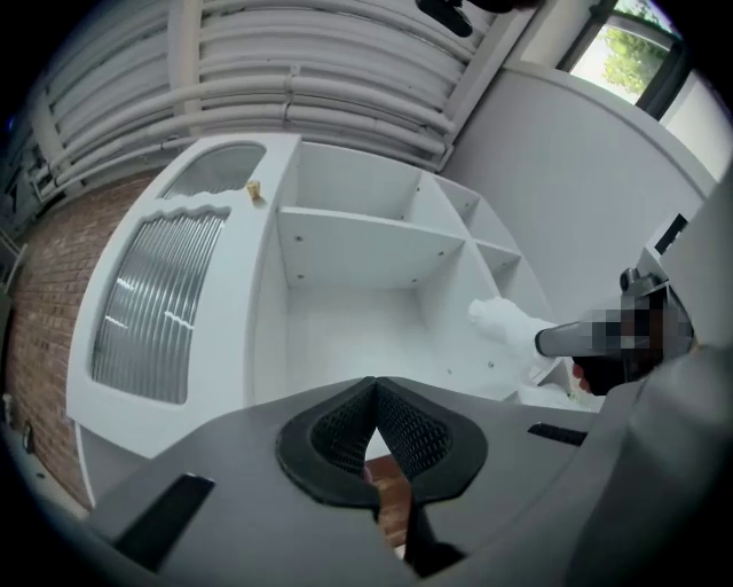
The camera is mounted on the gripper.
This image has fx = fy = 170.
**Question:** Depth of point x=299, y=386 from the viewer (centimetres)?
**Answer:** 33.1

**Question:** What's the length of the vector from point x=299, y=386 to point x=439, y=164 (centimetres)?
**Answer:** 145.6

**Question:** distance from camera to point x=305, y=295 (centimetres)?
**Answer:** 43.0

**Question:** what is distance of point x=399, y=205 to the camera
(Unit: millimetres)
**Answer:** 607

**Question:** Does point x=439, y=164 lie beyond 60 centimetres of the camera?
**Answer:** yes

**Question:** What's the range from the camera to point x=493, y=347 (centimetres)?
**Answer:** 29.3

